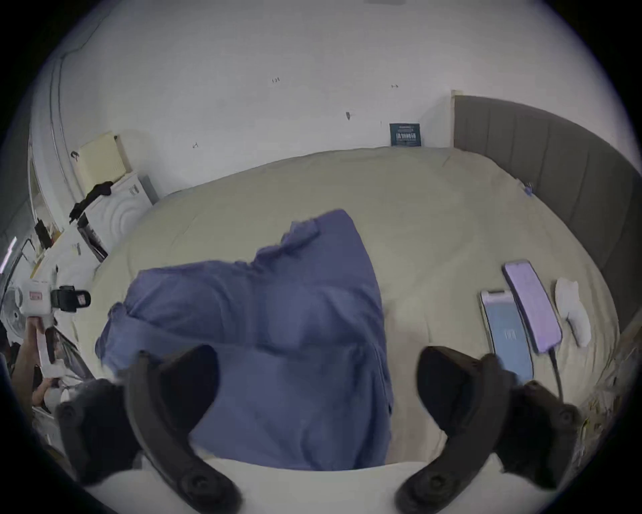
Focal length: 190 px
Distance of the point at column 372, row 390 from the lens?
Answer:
14.9 cm.
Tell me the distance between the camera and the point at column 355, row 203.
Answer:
42.8 cm.
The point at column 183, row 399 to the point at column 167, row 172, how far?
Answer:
166.4 cm.
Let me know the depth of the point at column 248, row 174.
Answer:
84.9 cm.
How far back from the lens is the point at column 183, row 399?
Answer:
4.7 cm.
